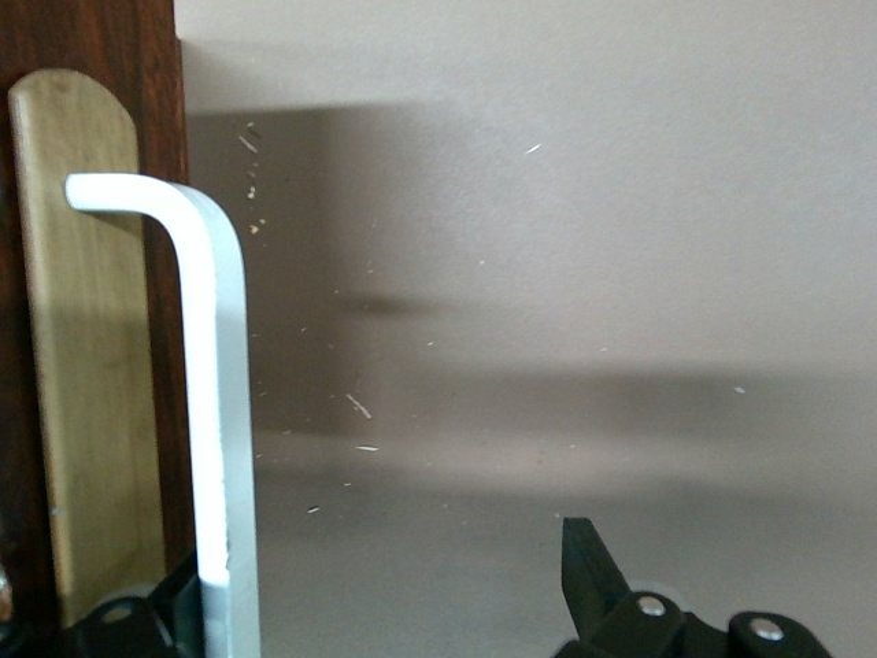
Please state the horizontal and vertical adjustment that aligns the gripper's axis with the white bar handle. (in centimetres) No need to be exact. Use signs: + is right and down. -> [-4, -9]
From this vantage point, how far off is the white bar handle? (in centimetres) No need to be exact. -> 10
